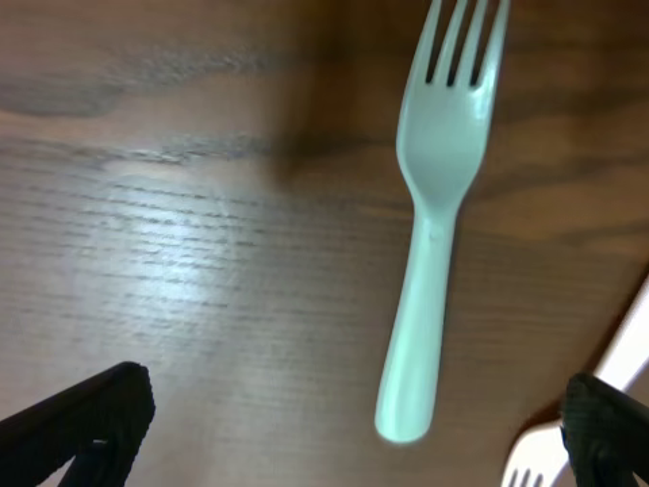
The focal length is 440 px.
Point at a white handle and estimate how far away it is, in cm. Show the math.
Pixel: (409, 379)
Endpoints: (395, 323), (441, 330)
Size in pixels = √((441 − 395)² + (330 − 323)²) = 47 px
Actual size ≈ 1.6 cm
Depth = focal length × actual size ÷ size in pixels = 440 × 1.6 ÷ 47 = 15.0 cm
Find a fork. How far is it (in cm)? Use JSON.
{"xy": [445, 115], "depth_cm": 12.4}
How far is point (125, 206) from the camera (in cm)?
13.5
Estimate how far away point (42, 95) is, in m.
0.120
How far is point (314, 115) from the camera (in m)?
0.125
